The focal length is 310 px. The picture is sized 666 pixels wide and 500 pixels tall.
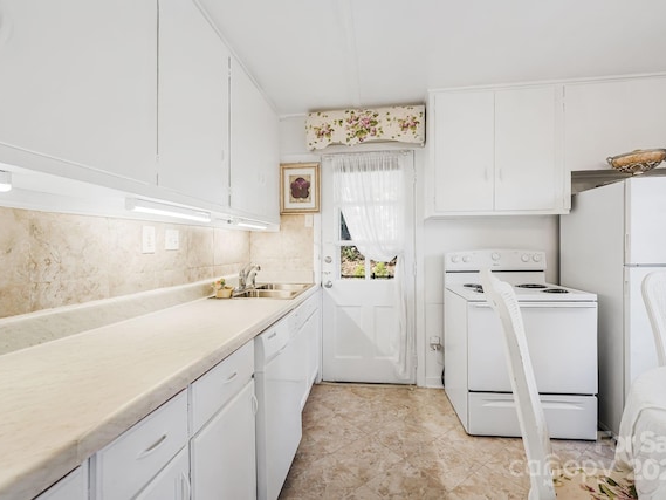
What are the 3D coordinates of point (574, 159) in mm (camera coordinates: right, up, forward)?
(1809, 674, 2305)

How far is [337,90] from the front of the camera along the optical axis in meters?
2.47

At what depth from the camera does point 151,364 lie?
2.96 feet

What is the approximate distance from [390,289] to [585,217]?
1.59m

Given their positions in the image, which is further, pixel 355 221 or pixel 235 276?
pixel 355 221

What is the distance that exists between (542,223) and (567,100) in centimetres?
96

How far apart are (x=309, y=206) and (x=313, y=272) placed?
2.02 feet

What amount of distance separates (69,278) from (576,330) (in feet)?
9.05

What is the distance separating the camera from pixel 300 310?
6.73 feet

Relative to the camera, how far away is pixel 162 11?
1244 millimetres

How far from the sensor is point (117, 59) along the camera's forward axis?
3.34 feet

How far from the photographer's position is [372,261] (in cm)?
297

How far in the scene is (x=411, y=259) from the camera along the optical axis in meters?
2.85

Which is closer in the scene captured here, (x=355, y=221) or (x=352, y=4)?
(x=352, y=4)

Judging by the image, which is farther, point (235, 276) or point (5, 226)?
point (235, 276)

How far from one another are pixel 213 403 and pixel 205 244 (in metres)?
1.44

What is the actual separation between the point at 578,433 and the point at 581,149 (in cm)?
199

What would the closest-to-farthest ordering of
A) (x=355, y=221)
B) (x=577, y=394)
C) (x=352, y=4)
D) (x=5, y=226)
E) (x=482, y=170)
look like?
(x=5, y=226) < (x=352, y=4) < (x=577, y=394) < (x=482, y=170) < (x=355, y=221)

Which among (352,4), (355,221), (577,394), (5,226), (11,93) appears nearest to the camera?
(11,93)

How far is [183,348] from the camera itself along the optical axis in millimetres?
1043

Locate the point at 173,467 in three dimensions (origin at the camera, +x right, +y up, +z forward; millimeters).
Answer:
(-407, -559, 820)

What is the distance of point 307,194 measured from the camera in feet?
9.73

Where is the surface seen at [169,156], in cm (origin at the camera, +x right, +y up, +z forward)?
(-65, 37, 128)
